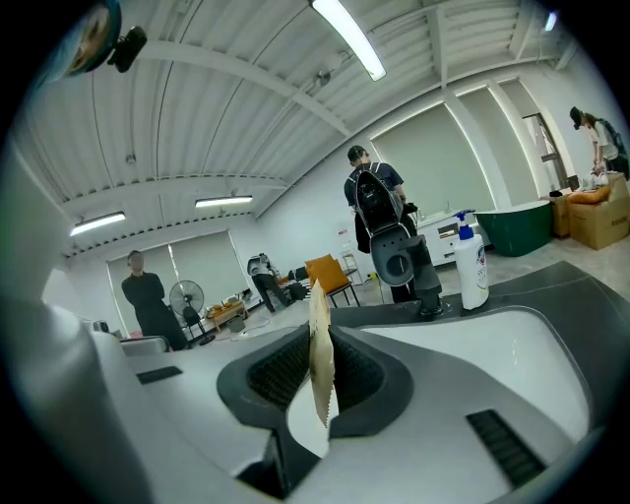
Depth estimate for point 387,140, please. ~2.166 metres
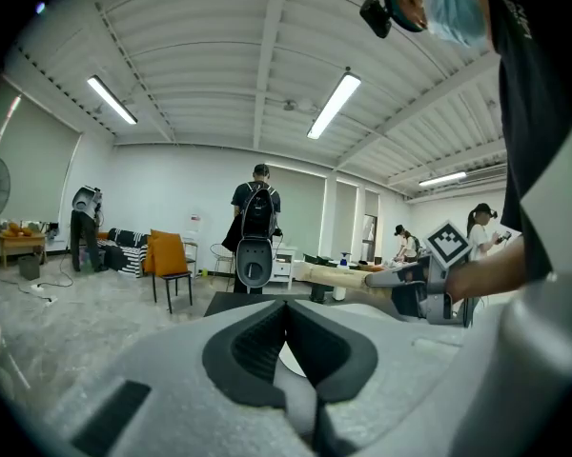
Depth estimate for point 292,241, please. ~3.192 metres
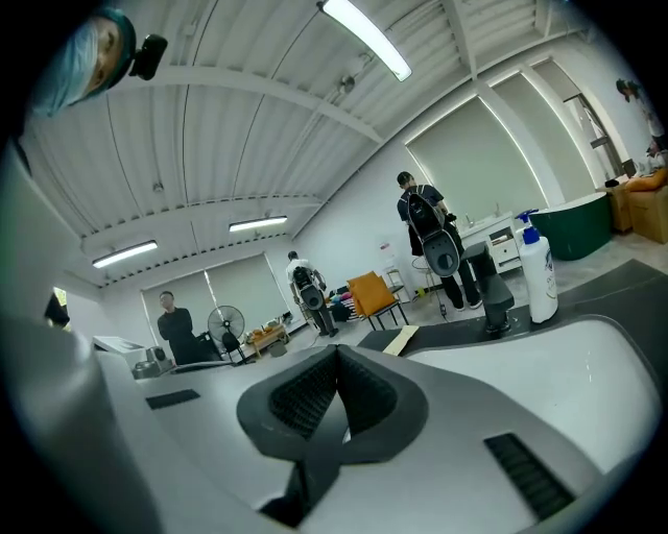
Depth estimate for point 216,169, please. ~1.568 metres
